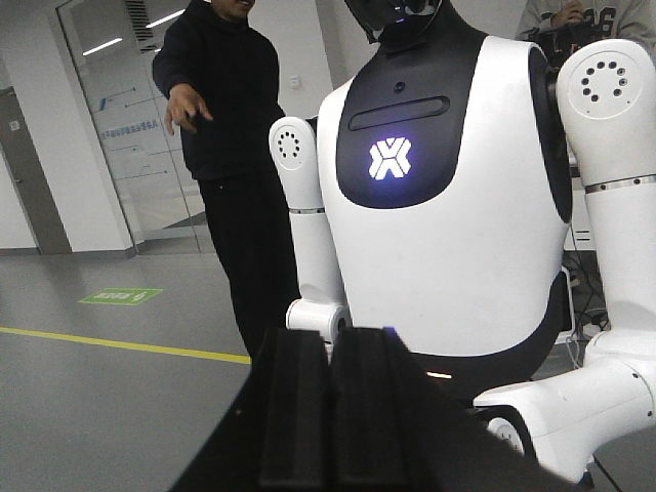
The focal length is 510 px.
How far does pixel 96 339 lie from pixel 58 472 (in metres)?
1.388

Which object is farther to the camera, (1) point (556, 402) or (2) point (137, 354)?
(2) point (137, 354)

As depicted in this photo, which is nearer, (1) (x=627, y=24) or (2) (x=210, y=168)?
(2) (x=210, y=168)

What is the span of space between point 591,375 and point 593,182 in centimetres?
20.2

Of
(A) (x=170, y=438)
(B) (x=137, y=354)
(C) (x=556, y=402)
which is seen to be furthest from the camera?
(B) (x=137, y=354)

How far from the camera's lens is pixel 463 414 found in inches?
3.32

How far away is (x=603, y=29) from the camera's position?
2.177 metres

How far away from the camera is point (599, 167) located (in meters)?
0.535

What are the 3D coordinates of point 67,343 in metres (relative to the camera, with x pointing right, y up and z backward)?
(-1.712, -0.765, -3.383)

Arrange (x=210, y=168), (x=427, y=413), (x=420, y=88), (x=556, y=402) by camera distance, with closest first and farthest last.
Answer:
(x=427, y=413) < (x=556, y=402) < (x=420, y=88) < (x=210, y=168)

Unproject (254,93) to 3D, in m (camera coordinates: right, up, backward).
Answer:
(-0.233, 0.437, -1.652)

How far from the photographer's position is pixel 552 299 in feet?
2.010

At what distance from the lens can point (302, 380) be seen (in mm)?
93

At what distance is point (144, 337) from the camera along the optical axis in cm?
320.4

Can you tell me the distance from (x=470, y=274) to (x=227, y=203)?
123.8 centimetres

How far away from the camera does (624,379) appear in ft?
1.566

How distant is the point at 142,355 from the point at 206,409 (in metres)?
0.892

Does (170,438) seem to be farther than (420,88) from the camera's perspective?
Yes

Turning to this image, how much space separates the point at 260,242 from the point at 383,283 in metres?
1.115

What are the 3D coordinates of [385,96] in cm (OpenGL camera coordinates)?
(7.2, 15.9, -61.5)

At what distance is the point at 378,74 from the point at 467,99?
0.135 m

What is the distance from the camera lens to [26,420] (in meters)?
2.494

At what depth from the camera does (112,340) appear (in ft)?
10.687
